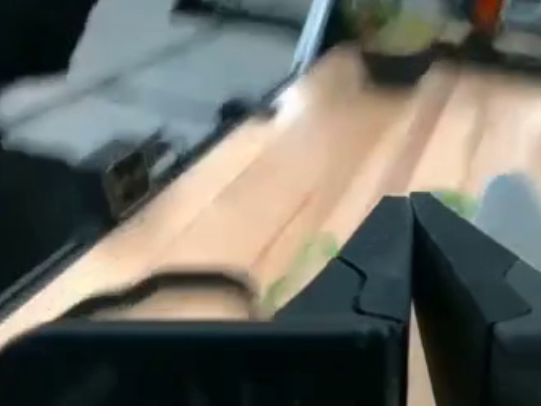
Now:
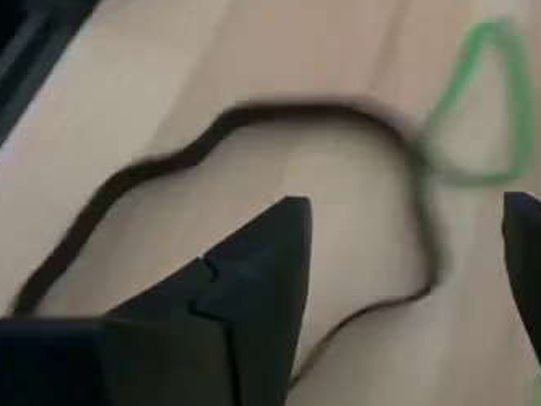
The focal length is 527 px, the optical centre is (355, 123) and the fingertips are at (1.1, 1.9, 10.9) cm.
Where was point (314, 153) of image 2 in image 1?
[199, 302]
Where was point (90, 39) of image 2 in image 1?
[97, 250]
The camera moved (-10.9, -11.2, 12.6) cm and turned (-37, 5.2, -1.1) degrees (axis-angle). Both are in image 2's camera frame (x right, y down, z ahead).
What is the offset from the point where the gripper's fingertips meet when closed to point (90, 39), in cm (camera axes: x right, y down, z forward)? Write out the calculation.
Same point in image 1: (97, 250)
Lens distortion: small
With the camera's turn undone = (97, 250) rotated by (37, -5.2, 1.1) degrees = (15, -115)
Shift in y = -115 − 39 = -154 px
Pixels from centre = -115 − 123 = -238 px
Depth = (focal length × move down − pixels from centre × move ahead) / shift = (527 × (-11.2) − (-238) × 12.6) / (-154) = (-5902.4 − (-2998.8)) / (-154) = -2903.6 / (-154) = 18.9 cm
Right of the camera = (x − centre x) × depth / focal length = (90 − 355) × 18.9 / 527 = -9.5 cm
Down from the camera = (y − centre y) × depth / focal length = (39 − 123) × 18.9 / 527 = -3.0 cm
Offset = (right, down, depth) − fingertips = (-9.5, -3.0, 18.9) − (1.1, 1.9, 10.9) = (-10.6, -4.9, 8.0) cm
Between the fingers? no
